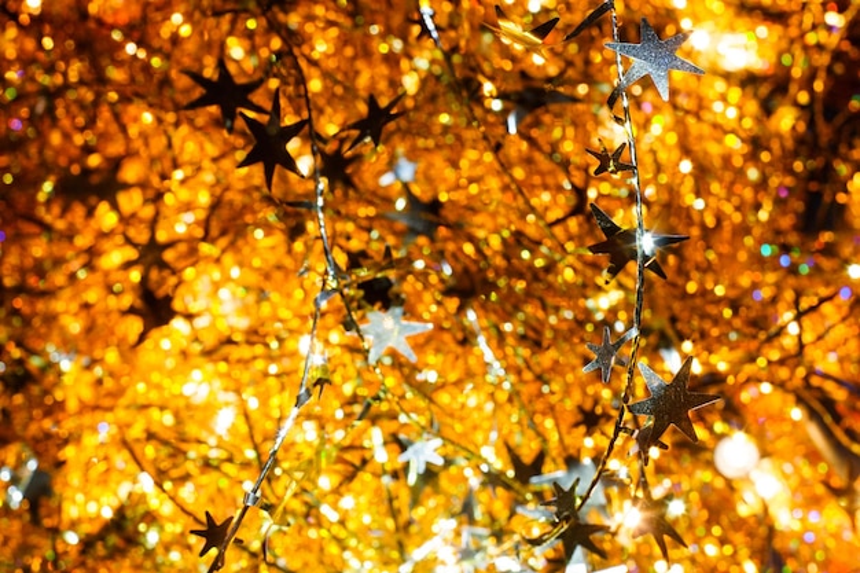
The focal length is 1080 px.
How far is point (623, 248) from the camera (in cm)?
27.3
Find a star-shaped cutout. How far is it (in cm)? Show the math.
Pixel: (628, 245)
Edge pixels: (591, 245), (688, 238)
Apparent size = √((688 - 591)² + (245 - 238)²) = 97 px
Actual size ≈ 2.5 cm
Distance from the camera = focal length × actual size / apparent size = 1080 × 2.5 / 97 = 27.8 cm
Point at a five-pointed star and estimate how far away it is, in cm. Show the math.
Pixel: (653, 59)
Edge pixels: (606, 46), (704, 70)
Apparent size = √((704 - 606)² + (70 - 46)²) = 101 px
Actual size ≈ 2.4 cm
Distance from the camera = focal length × actual size / apparent size = 1080 × 2.4 / 101 = 25.7 cm
